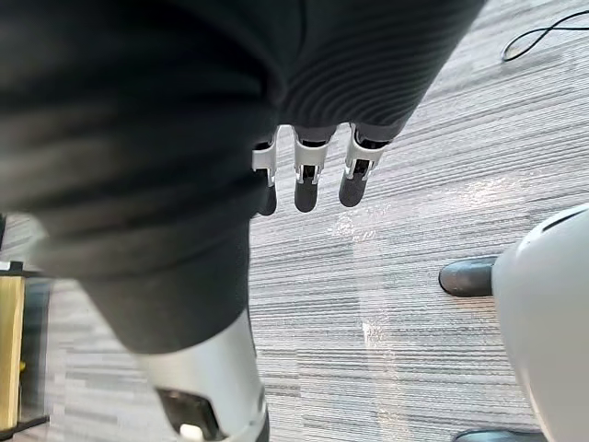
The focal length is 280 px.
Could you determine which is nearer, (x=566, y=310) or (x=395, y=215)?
(x=566, y=310)

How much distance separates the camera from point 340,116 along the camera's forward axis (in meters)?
0.091

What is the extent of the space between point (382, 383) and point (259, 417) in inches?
21.02

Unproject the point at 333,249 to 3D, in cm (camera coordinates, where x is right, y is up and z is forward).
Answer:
(9.7, -3.7, 59.1)

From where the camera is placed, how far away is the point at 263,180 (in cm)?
7.0

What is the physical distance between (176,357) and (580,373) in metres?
0.228

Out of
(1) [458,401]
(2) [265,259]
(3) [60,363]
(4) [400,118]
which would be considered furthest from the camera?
(3) [60,363]

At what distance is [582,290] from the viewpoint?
6.19 inches

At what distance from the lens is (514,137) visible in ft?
1.604

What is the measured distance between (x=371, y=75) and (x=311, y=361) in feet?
1.968

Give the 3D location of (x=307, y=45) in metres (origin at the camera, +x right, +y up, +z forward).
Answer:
(0.004, 0.040, 0.060)

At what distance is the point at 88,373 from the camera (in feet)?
2.900

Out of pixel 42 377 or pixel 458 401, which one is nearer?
pixel 458 401

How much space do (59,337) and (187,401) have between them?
4.046 feet

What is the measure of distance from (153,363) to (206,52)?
66 millimetres

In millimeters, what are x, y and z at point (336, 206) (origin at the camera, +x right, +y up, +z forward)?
(104, 54, 598)

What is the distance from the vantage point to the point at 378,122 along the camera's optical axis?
98 mm

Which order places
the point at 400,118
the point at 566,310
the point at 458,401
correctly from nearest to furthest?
the point at 400,118 → the point at 566,310 → the point at 458,401

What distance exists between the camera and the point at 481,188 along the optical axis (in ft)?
1.631

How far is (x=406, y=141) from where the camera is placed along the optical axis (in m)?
0.559

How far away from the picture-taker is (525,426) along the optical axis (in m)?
0.429

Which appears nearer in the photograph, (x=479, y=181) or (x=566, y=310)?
(x=566, y=310)

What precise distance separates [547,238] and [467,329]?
0.371 metres
